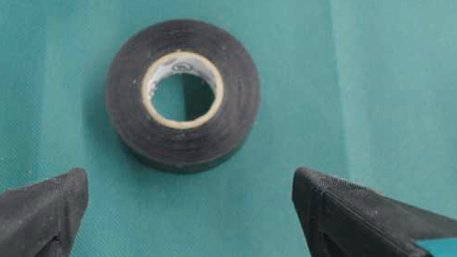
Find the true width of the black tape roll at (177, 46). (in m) 0.068 m.
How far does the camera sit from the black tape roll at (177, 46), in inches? 10.5 in.
